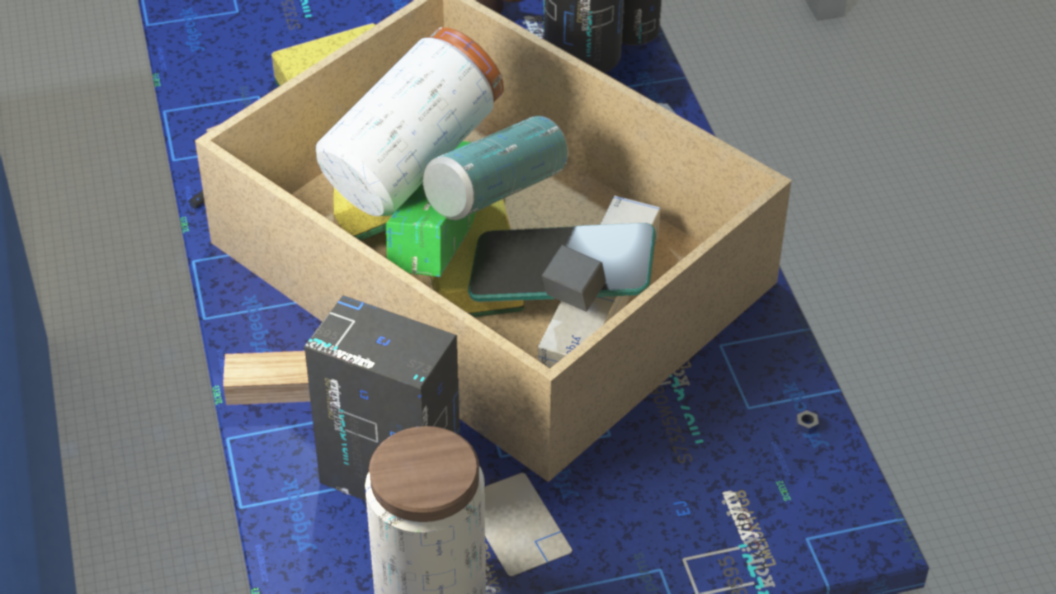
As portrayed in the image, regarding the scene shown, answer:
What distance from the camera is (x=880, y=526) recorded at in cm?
147.3

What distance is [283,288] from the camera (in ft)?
5.371

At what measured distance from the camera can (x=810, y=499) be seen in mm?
1491

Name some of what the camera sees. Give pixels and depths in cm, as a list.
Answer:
- box (375, 386): 137.8 cm
- can (495, 167): 154.5 cm

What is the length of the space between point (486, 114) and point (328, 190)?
0.205 m

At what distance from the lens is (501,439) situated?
1.517m

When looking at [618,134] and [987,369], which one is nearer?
[618,134]

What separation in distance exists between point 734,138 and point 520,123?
5.083 feet

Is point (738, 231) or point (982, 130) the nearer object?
point (738, 231)

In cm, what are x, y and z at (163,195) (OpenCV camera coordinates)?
(-57.6, -16.0, 300.5)

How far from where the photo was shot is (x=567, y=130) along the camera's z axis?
1734 millimetres

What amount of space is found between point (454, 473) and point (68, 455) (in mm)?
1451

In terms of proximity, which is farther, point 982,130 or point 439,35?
point 982,130

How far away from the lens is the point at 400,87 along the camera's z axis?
1.555 meters

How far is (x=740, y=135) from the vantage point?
10.225ft

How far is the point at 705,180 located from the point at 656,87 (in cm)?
23.2

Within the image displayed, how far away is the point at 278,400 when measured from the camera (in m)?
1.554

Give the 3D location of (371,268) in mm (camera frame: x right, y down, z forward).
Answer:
(-124, -23, 1510)
